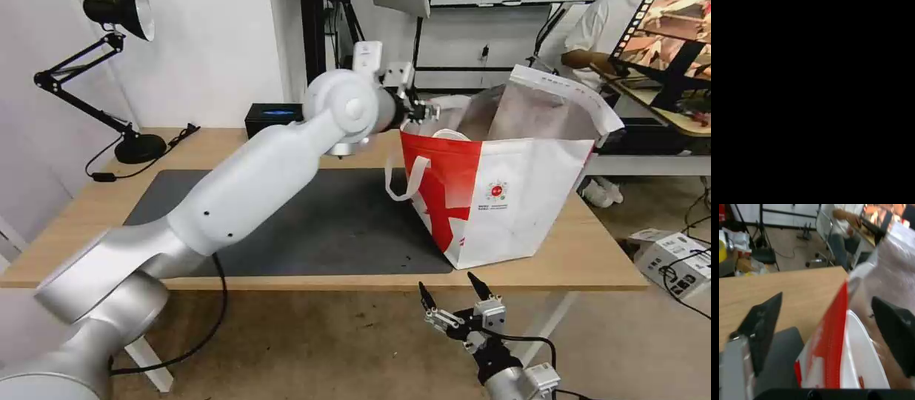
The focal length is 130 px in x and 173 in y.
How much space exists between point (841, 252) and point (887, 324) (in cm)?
163.0

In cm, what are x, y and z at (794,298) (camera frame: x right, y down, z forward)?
(-9.4, -1.0, 56.2)

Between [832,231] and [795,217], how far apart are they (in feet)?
4.104

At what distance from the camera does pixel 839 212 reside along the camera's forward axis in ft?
5.161

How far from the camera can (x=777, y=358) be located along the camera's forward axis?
1.296 feet

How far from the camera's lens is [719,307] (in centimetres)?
43.2

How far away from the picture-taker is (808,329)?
1.616 ft

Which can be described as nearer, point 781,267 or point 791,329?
point 791,329

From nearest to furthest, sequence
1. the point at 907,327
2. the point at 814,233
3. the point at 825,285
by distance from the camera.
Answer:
the point at 907,327, the point at 825,285, the point at 814,233

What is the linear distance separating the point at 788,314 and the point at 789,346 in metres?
0.104

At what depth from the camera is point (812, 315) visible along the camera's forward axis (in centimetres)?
53.6

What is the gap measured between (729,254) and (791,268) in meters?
1.267

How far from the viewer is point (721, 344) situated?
359 millimetres

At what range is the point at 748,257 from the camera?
60.27 inches

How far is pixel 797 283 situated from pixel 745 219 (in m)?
2.253

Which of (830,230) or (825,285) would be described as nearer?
(825,285)

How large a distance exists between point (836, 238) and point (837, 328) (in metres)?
1.670

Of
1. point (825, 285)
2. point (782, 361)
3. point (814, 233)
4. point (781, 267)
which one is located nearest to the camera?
point (782, 361)

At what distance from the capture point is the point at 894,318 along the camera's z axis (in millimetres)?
104

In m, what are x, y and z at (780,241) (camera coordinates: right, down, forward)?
(-0.664, -0.818, 2.373)

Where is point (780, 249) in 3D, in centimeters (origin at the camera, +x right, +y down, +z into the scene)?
(-61.2, -67.4, 223.8)

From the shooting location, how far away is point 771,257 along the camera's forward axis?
1813 mm

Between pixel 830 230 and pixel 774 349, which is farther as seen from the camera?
pixel 830 230
